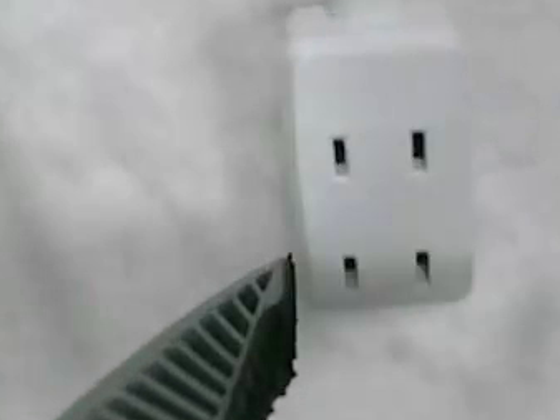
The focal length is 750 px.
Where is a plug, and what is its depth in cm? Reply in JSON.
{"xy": [378, 113], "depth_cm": 10.5}
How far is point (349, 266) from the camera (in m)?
0.12
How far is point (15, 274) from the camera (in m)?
0.14
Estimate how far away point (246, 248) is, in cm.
13.9
